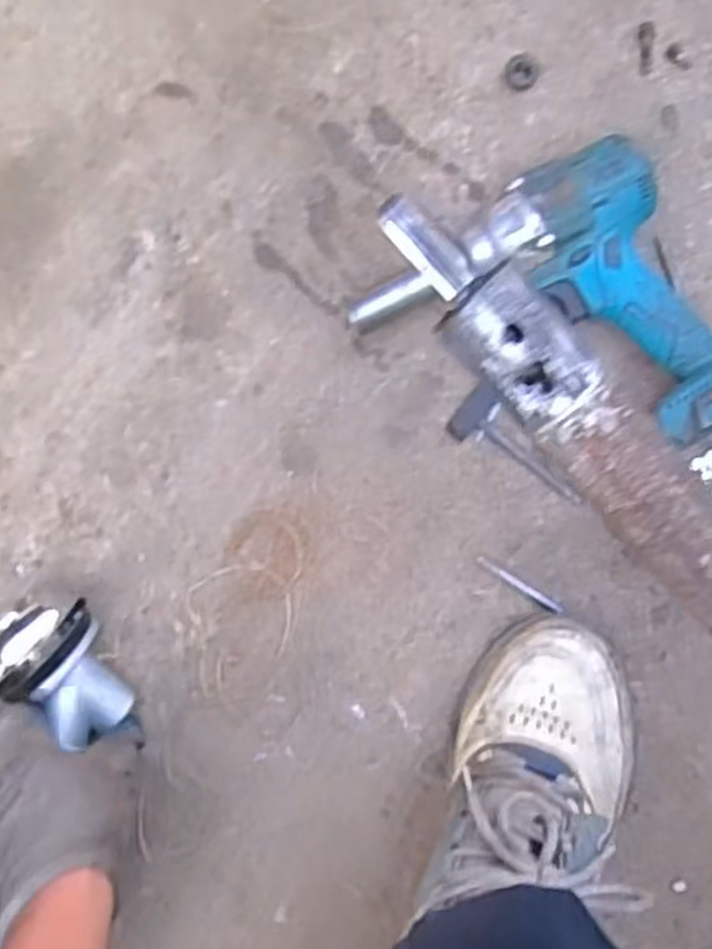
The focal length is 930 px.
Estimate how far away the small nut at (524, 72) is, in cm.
61.0
